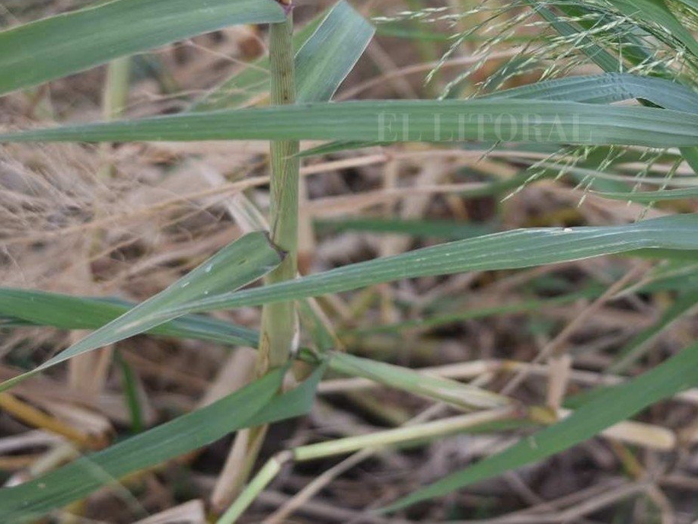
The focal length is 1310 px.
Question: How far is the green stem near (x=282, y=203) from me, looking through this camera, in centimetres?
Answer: 47.2 centimeters

